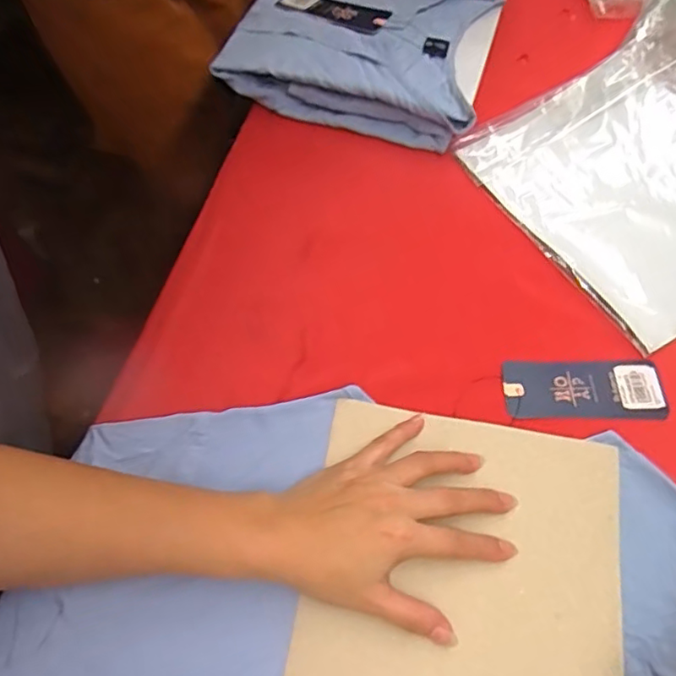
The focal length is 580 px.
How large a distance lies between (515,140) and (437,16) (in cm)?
17.7

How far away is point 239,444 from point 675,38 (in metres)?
0.596

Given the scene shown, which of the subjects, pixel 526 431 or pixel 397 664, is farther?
pixel 526 431

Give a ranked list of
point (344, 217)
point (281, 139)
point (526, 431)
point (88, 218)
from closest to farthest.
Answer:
point (526, 431)
point (344, 217)
point (281, 139)
point (88, 218)

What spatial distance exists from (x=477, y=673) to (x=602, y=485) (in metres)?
0.150

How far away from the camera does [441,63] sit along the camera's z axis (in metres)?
0.571

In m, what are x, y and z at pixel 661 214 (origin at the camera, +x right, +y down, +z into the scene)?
(0.291, -0.112, 0.525)

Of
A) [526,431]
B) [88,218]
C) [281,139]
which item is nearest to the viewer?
[526,431]

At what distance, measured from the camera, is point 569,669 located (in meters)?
0.356

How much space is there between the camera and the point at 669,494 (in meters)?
0.403

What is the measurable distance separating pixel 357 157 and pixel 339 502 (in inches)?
13.23

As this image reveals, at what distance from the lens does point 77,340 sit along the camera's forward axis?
4.852ft

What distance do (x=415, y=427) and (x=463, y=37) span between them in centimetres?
41.3

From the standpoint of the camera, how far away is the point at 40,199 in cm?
157.4

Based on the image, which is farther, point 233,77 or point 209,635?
point 233,77

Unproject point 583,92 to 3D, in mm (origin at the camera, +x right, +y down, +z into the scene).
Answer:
(238, -239, 564)

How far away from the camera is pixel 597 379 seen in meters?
0.450

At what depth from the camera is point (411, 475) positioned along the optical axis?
1.266 ft

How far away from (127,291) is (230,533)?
126.3 centimetres

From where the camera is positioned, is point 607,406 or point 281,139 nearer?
point 607,406

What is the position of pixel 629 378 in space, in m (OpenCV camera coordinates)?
(0.224, 0.031, 0.450)

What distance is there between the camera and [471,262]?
0.497m

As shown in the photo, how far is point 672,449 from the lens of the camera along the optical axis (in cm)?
43.0
